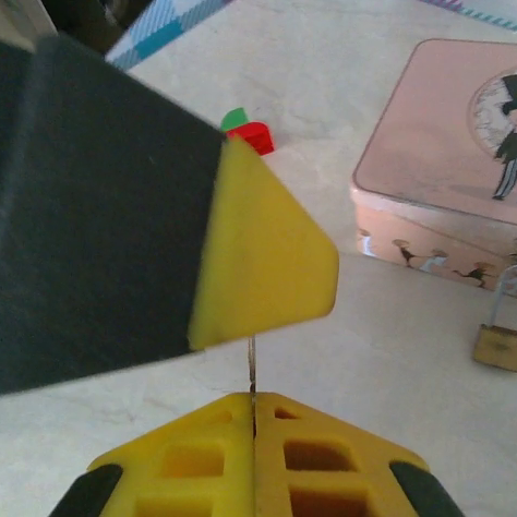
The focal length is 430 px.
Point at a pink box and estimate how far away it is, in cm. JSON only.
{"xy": [478, 172], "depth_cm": 28.4}
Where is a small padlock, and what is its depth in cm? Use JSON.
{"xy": [500, 347], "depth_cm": 28.5}
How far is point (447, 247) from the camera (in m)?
0.303
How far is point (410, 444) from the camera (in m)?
0.285
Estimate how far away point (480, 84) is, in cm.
32.4
